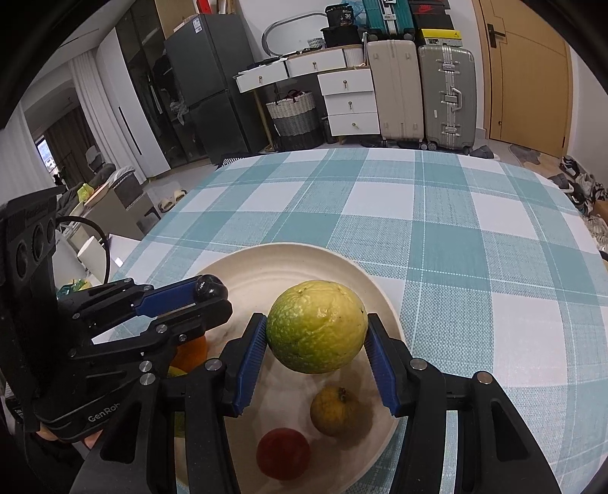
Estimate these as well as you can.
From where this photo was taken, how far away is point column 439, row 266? 185 millimetres.
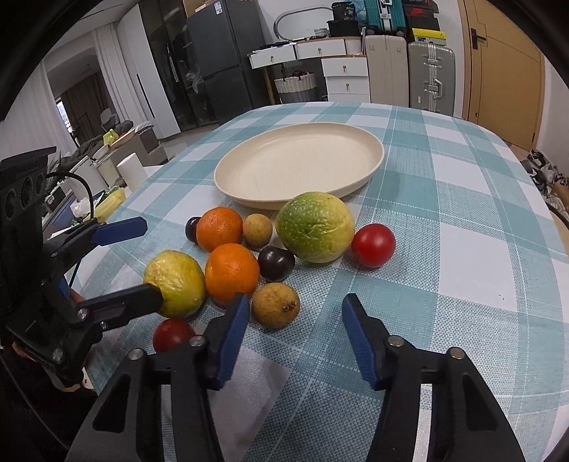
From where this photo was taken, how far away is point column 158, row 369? 61 millimetres.
